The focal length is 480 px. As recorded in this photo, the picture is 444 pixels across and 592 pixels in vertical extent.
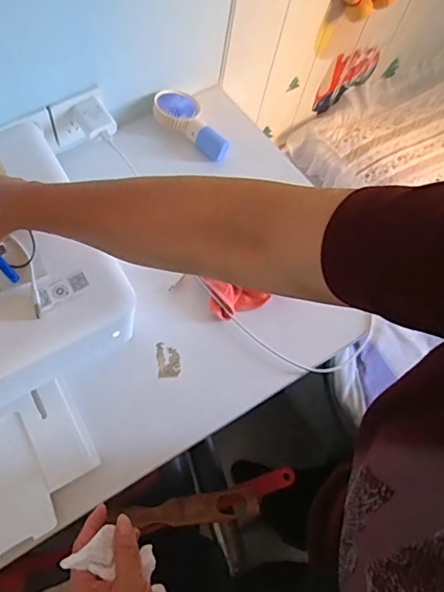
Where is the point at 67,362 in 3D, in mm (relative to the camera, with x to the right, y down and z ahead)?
(-202, 85, 603)

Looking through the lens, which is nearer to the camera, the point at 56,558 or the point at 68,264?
the point at 68,264

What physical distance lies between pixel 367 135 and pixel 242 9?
483 millimetres

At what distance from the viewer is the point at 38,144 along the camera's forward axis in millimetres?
574

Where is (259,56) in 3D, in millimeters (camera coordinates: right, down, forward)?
(67, -451, 891)

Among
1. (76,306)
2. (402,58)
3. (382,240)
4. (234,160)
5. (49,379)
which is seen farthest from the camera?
(402,58)

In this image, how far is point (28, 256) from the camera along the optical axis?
1.644 ft

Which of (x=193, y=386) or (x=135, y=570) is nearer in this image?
(x=135, y=570)

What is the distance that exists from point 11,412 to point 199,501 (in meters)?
0.29

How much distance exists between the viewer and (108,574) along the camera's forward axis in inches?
16.10

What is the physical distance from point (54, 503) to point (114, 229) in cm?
33.9

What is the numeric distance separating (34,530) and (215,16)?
79.9 centimetres

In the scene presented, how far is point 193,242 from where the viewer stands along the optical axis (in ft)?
1.20

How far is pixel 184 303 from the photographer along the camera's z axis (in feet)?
2.17

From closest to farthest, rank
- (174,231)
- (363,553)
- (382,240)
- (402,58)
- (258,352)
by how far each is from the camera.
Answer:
(382,240)
(363,553)
(174,231)
(258,352)
(402,58)

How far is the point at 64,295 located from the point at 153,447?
232 millimetres

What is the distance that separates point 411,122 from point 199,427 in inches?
36.92

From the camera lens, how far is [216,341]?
662mm

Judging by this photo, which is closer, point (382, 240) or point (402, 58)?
point (382, 240)

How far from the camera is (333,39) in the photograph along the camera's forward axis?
96.8cm

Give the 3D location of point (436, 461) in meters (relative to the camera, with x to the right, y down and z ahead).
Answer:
(0.115, 0.090, 0.296)

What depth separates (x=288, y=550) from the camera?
1.15 meters

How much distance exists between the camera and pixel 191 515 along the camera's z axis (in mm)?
678
